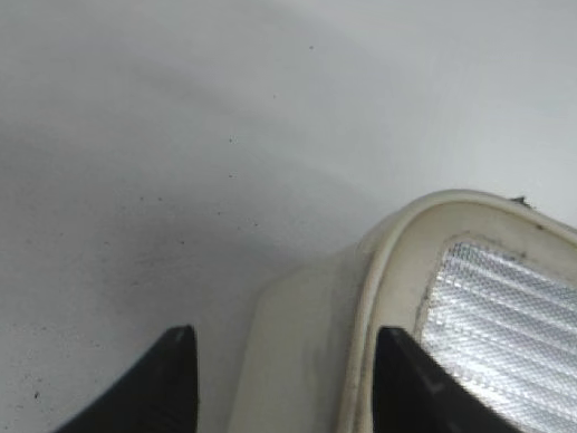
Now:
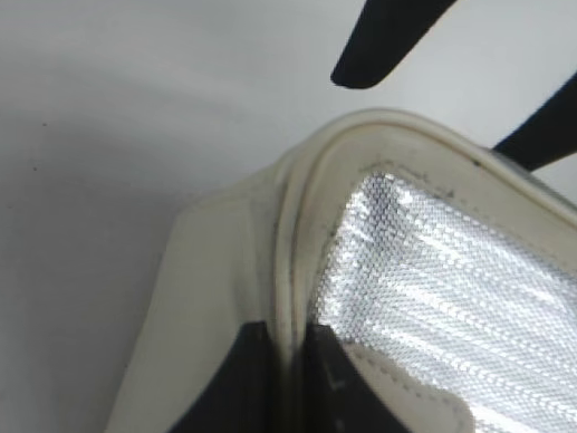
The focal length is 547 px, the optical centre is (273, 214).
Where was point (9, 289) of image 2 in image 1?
[196, 319]
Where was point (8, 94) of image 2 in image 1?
[213, 154]
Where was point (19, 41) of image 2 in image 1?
[226, 112]
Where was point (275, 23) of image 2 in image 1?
[429, 118]
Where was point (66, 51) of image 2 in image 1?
[261, 124]
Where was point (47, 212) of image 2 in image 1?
[233, 257]
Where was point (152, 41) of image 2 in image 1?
[329, 123]
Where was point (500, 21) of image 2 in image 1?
out of view
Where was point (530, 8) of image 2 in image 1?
out of view
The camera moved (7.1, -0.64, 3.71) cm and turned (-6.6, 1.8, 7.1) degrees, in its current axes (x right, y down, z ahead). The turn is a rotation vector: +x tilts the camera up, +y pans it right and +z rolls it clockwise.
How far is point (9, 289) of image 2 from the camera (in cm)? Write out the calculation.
In image 1: (196, 319)
Lens distortion: small
Corrected for the turn = (196, 319) rotated by (6.6, -1.8, -7.1) degrees = (189, 265)
Disparity in x = 189 − 9 = 180 px
Pixels from centre = 189 − 273 = -84 px
Depth = (focal length × move right − pixels from centre × move ahead) / disparity = (547 × 7.1 − (-84) × 3.71) / 180 = (3883.7 − (-311.64)) / 180 = 4195.34 / 180 = 23.3 cm
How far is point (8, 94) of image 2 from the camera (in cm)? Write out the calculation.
In image 1: (213, 154)
Lens distortion: small
Corrected for the turn = (213, 154) rotated by (6.6, -1.8, -7.1) degrees = (183, 98)
Disparity in x = 183 − 8 = 175 px
Pixels from centre = 183 − 273 = -90 px
Depth = (focal length × move right − pixels from centre × move ahead) / disparity = (547 × 7.1 − (-90) × 3.71) / 175 = (3883.7 − (-333.9)) / 175 = 4217.6 / 175 = 24.1 cm
